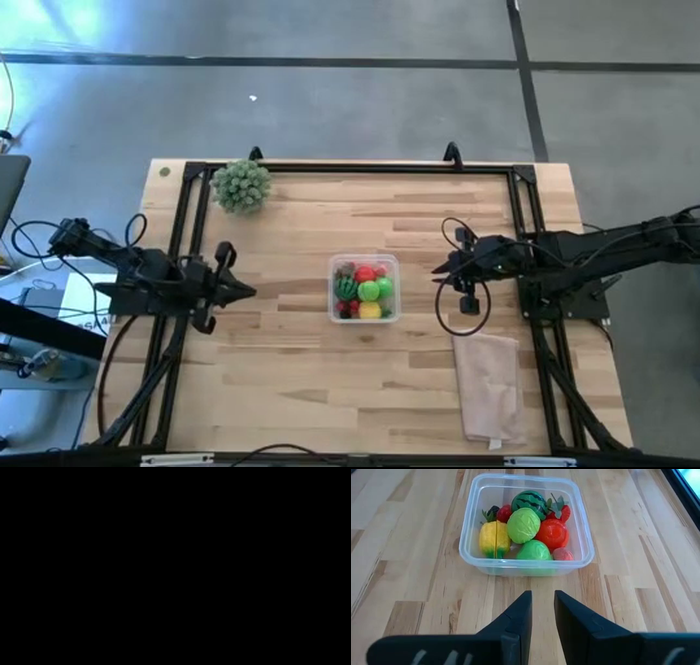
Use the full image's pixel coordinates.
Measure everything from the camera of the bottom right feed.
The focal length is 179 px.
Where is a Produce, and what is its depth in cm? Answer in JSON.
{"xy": [523, 525], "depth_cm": 24.3}
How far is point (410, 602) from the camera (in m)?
0.245
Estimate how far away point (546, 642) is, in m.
0.237
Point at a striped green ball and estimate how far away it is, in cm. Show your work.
Location: (528, 498)
Edges: (514, 498), (547, 508)
Size in the image = √((547 − 514)² + (508 − 498)²) = 34 px
Actual size ≈ 5.7 cm
Distance = focal length × actual size / size in the image = 179 × 5.7 / 34 = 30.0 cm
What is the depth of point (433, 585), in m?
0.259
